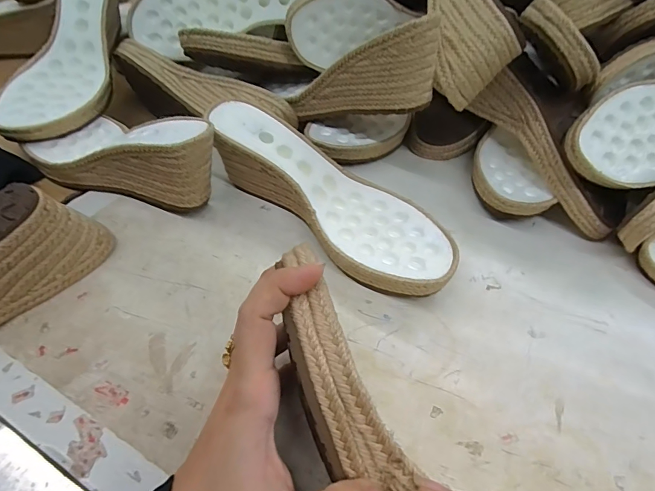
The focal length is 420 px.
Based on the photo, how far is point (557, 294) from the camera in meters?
0.331

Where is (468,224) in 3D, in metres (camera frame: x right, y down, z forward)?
(0.127, -0.019, 0.376)

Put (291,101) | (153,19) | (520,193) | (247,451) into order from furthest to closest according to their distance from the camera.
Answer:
1. (153,19)
2. (291,101)
3. (520,193)
4. (247,451)

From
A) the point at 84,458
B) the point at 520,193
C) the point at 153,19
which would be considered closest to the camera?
the point at 84,458

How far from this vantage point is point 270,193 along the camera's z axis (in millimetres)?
367

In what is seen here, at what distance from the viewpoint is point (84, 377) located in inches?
10.25

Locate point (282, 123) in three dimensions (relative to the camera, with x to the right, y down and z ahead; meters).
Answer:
(-0.039, -0.107, 0.364)

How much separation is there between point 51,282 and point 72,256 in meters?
0.023

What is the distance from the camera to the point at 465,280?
1.101 feet

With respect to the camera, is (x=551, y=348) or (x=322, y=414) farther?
(x=551, y=348)

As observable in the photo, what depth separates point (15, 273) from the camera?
277 millimetres

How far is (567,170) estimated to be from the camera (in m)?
0.349

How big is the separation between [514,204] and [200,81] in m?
0.321

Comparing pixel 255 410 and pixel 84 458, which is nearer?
pixel 255 410

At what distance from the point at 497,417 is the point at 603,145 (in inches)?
9.14

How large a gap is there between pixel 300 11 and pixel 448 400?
0.363 meters

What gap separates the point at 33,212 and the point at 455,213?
0.328 m

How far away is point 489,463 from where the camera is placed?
24.4 centimetres

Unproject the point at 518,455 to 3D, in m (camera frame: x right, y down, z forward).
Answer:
(0.114, 0.125, 0.248)

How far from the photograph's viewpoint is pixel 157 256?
331 mm

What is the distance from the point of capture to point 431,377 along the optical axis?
0.277 metres

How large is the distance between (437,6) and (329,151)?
154mm

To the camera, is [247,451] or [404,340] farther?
[404,340]
